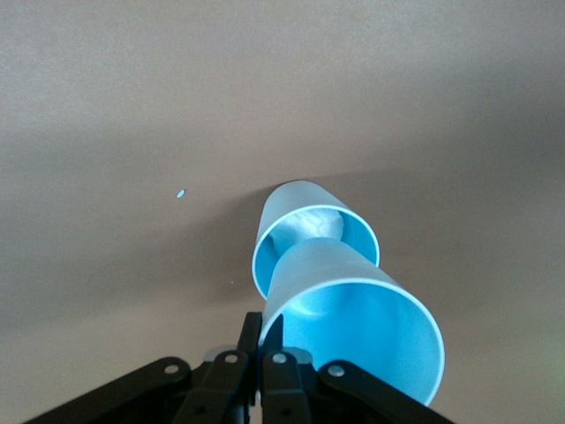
Tell me: the spot at (512, 405) or the spot at (472, 261), which is nearer the camera? Reply in plain English.
Answer:
Going with the spot at (472, 261).
Point to a blue cup.
Answer:
(353, 327)
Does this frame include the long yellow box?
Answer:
No.
What's the z-distance of the spot at (249, 250) from the camera? Reply in plain English.
Answer:
It's 28.4 cm away.
